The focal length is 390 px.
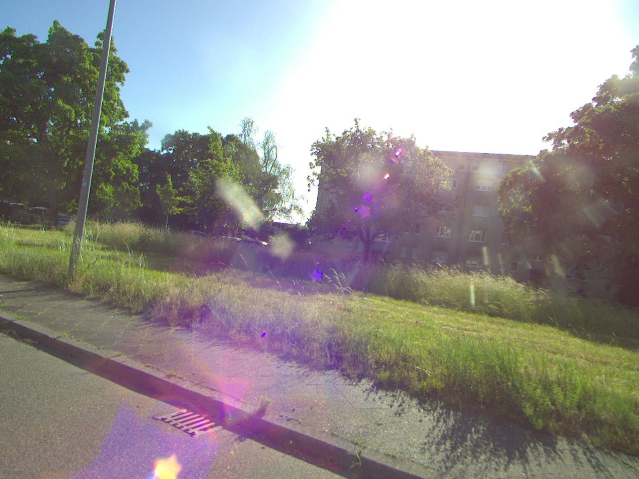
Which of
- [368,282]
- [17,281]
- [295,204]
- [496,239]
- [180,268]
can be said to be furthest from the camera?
[295,204]

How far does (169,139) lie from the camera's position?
58.0m

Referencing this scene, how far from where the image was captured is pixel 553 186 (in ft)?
65.0

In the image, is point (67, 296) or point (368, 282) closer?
point (67, 296)

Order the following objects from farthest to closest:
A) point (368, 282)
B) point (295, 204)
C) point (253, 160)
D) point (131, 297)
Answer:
point (253, 160)
point (295, 204)
point (368, 282)
point (131, 297)

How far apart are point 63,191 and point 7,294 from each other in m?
23.5

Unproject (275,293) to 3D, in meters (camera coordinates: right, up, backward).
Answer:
(-1.05, -1.25, -9.48)

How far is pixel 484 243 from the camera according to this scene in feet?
137

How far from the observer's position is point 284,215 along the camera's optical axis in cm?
4607

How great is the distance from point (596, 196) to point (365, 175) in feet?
50.6

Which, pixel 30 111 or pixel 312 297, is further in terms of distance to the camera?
pixel 30 111

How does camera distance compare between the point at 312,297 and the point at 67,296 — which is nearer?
the point at 67,296

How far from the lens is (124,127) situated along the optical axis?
30.4 m

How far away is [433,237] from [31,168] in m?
35.7

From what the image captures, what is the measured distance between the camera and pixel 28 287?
773 cm

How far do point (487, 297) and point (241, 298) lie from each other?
8.69 m

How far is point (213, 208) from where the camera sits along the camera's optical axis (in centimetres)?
2226

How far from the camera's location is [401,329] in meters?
7.23

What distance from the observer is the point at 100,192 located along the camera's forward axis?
102 feet

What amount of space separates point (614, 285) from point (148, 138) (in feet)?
146

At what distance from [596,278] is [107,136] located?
1747 inches

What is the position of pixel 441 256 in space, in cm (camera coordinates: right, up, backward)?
(1350, -187, -4319)

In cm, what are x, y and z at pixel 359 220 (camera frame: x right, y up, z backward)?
(301, 133, -2941)
